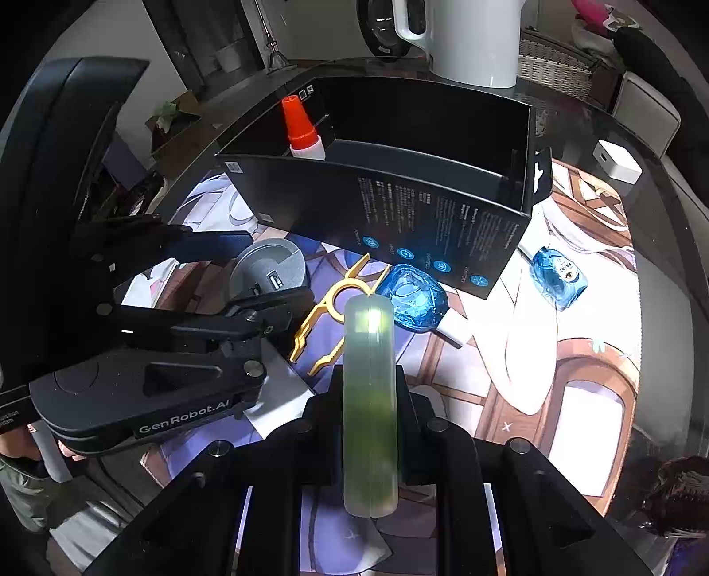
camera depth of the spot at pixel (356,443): 3.1in.
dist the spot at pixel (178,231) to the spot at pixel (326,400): 4.9in.
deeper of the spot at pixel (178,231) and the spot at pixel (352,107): The spot at pixel (352,107).
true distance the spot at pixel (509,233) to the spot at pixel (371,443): 3.6in.
